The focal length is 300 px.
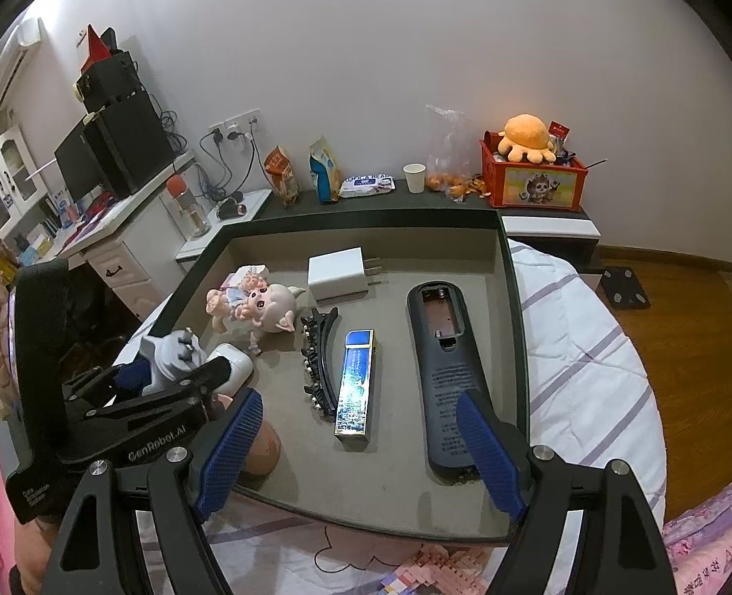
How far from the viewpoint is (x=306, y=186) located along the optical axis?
1145mm

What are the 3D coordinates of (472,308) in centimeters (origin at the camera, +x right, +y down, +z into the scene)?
(8.6, 0.8, 23.4)

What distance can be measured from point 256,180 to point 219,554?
125.8 centimetres

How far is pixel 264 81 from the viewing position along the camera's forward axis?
82.4 cm

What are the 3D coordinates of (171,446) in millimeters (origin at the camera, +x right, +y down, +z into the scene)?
(-90, 68, 106)

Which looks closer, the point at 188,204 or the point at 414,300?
the point at 414,300

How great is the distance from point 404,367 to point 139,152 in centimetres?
119.3

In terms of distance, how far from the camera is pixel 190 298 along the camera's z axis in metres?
0.26

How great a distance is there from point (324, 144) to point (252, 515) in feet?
3.53

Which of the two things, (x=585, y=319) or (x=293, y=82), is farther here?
(x=293, y=82)

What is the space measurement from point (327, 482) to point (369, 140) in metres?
1.06

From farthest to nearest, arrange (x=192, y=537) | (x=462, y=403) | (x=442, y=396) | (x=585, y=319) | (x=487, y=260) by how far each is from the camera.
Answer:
(x=487, y=260) > (x=585, y=319) > (x=442, y=396) > (x=462, y=403) > (x=192, y=537)

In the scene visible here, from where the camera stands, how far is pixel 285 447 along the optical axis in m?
0.18

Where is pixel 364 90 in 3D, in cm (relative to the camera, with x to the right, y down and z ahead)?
(0.0, -69.2, 83.9)

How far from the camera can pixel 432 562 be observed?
0.11 m

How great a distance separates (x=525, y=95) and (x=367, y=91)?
535 mm

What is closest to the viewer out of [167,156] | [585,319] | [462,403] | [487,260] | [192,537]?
[192,537]

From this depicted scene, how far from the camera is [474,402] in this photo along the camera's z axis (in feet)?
0.32

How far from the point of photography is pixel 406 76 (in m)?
0.78

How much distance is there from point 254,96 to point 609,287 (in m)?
1.64

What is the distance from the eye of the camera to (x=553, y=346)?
0.642 ft

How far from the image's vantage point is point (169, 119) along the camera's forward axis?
0.91m

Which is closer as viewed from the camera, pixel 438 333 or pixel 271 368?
pixel 438 333
